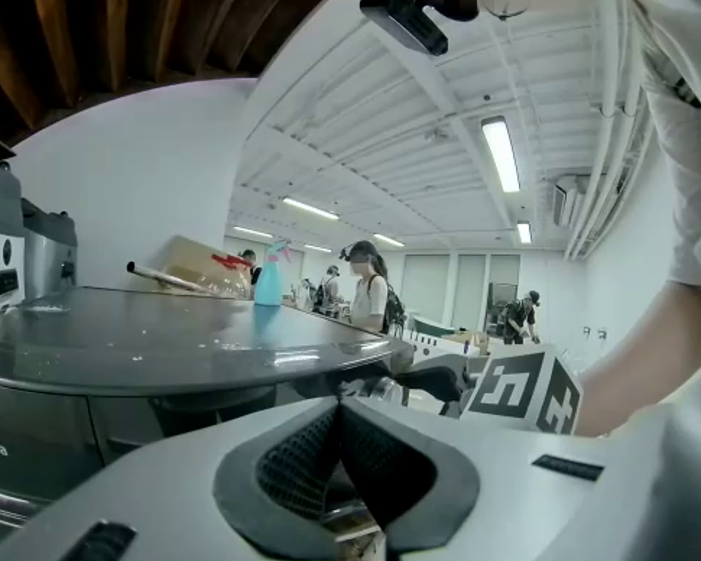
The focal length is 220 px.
the spot at pixel x=406, y=256 z distance from camera (cm) = 470
range the blue spray bottle at pixel x=268, y=278 to the spot at pixel x=284, y=172 (cm) = 320
closer to viewer the blue spray bottle at pixel x=268, y=278 vs the spot at pixel x=175, y=223 = blue spray bottle at pixel x=268, y=278
which farther the spot at pixel x=486, y=424 vs the spot at pixel x=236, y=127 = spot at pixel x=236, y=127
sensor-to-spot at pixel x=327, y=213 distance (cm) = 412
the spot at pixel x=198, y=289 depth value (cm) = 82
